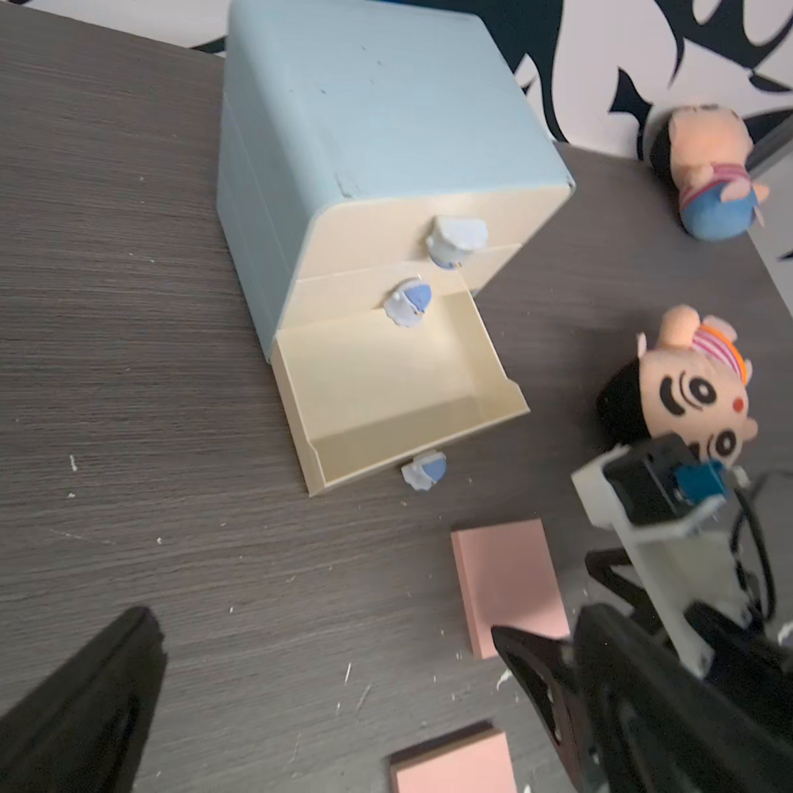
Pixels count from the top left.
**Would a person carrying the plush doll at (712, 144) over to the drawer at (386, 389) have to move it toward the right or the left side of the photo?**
left

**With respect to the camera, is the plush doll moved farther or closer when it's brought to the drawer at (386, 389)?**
closer

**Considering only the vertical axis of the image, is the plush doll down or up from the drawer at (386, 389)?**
up

